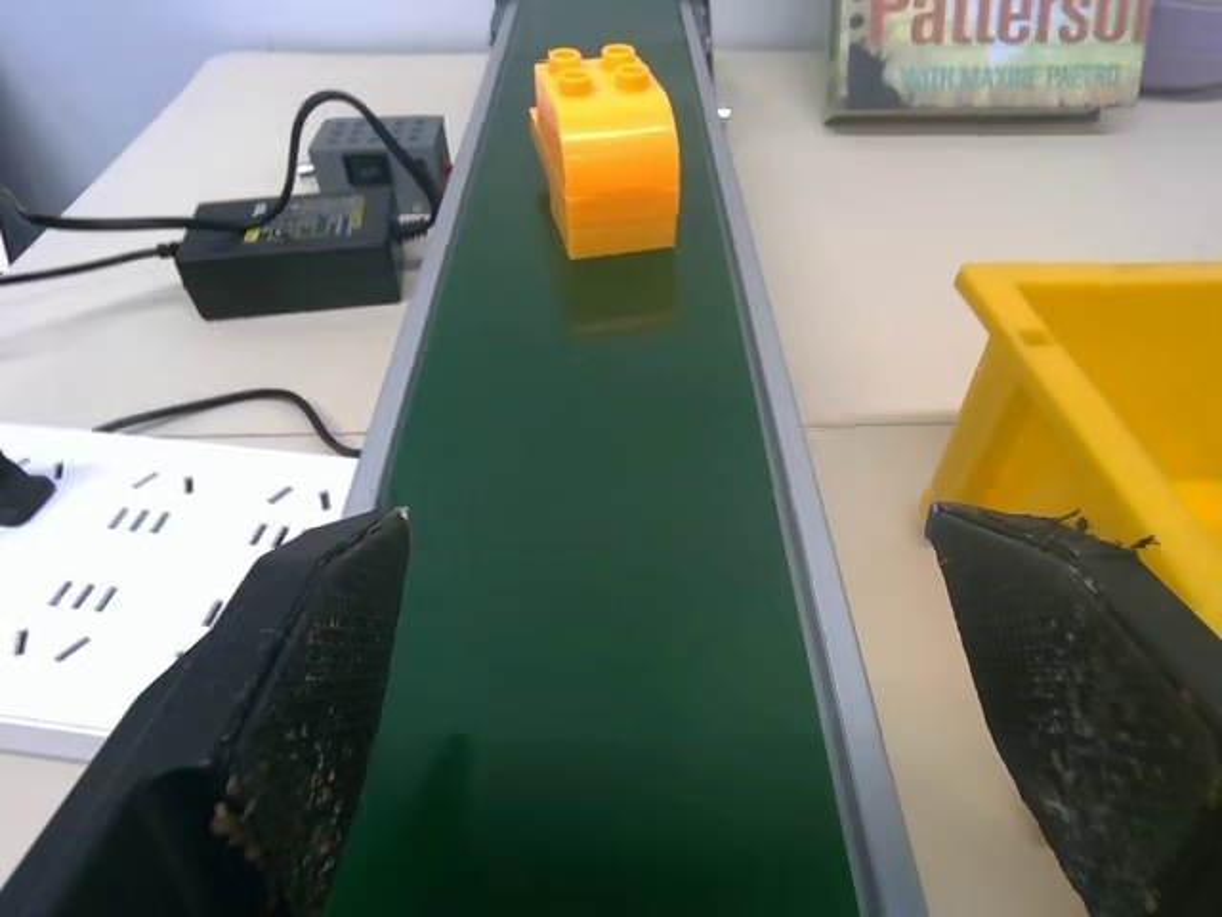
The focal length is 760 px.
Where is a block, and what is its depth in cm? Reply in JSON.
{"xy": [606, 125], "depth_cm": 20.4}
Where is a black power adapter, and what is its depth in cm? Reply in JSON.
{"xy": [293, 274], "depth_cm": 32.0}
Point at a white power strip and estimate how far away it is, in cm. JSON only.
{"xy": [115, 595], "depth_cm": 19.7}
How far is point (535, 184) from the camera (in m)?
0.26
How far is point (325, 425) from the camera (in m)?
0.28
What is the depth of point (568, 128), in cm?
20.3
